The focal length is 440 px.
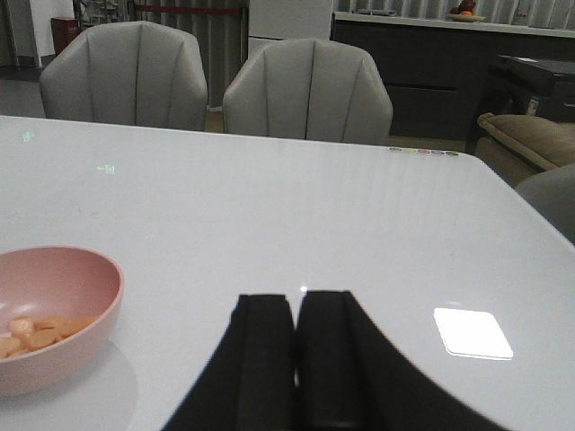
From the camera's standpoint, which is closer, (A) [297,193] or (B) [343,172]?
(A) [297,193]

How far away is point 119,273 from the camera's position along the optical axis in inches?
13.63

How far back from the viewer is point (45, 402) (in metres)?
0.299

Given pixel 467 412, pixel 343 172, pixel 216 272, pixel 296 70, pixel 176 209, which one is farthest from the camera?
pixel 296 70

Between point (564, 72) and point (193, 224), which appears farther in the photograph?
point (564, 72)

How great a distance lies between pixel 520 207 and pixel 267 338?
2.212ft

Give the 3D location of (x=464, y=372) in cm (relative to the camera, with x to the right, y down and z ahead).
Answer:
(14.2, 13.3, 35.4)

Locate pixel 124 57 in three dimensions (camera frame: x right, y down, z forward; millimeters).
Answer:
(-482, -446, 1341)

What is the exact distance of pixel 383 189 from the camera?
0.691 m

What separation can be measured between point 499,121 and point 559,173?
0.923 metres

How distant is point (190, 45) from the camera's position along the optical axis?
4.319 feet

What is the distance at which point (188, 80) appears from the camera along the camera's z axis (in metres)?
1.262

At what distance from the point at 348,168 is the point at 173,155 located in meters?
0.304

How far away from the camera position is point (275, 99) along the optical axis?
1287 millimetres

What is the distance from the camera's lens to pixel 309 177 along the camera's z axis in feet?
2.372

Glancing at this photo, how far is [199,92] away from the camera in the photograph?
4.072ft

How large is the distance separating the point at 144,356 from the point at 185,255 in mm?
151

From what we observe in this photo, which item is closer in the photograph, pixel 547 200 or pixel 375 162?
pixel 547 200

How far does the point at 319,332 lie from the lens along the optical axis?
9.3cm

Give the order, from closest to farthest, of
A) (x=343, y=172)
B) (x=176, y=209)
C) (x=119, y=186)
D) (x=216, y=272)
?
(x=216, y=272) < (x=176, y=209) < (x=119, y=186) < (x=343, y=172)

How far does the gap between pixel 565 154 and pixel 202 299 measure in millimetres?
1174

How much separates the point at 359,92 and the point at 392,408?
122.7cm

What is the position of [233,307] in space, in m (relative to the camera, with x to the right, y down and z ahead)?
(-0.047, 0.094, 0.406)
